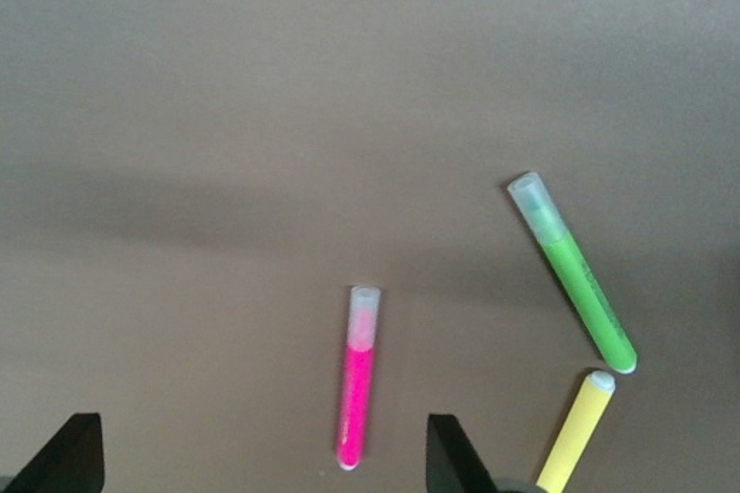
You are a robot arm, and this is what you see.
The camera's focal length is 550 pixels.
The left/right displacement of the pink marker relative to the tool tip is four centimetres right.
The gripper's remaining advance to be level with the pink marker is seventeen centimetres.
